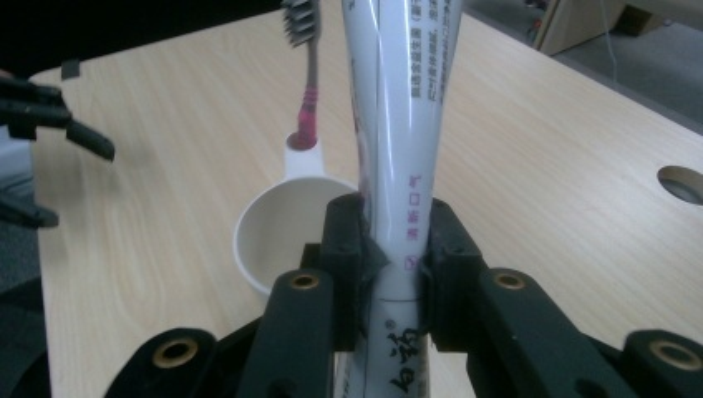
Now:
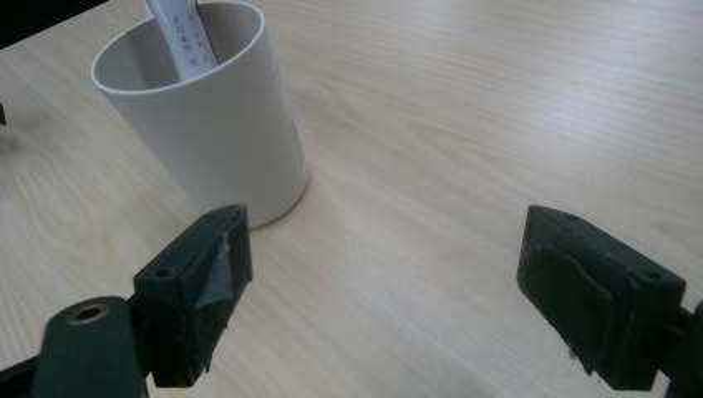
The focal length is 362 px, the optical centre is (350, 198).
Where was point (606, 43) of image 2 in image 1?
[682, 284]
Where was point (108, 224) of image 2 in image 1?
[173, 315]
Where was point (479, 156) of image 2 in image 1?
hidden
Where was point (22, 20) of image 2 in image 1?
[145, 23]
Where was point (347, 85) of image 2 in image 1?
hidden
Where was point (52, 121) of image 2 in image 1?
[147, 164]
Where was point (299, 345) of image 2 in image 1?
out of view
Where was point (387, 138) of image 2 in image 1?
hidden
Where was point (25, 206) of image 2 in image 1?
[109, 260]
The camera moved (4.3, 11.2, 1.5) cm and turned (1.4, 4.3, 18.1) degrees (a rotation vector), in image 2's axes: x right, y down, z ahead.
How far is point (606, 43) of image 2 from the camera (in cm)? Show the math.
In image 1: (682, 284)
Lens distortion: small
Corrected for the turn = (682, 284) rotated by (-1.4, -4.3, -18.1) degrees = (647, 190)
Parallax in y = 190 - 43 = 147 px
Pixels from centre = 190 - 198 = -8 px
Depth = (focal length * move down - pixels from centre * move ahead) / parallax = (362 * 11.2 - (-8) * 1.5) / 147 = (4054.4 - (-12)) / 147 = 4066.4 / 147 = 27.7 cm
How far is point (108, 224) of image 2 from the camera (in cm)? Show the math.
In image 1: (173, 315)
Lens distortion: small
Corrected for the turn = (173, 315) rotated by (-1.4, -4.3, -18.1) degrees = (186, 385)
Parallax in y = 385 - 224 = 161 px
Pixels from centre = 385 - 198 = 187 px
Depth = (focal length * move down - pixels from centre * move ahead) / parallax = (362 * 11.2 - 187 * 1.5) / 161 = (4054.4 - 280.5) / 161 = 3773.9 / 161 = 23.4 cm
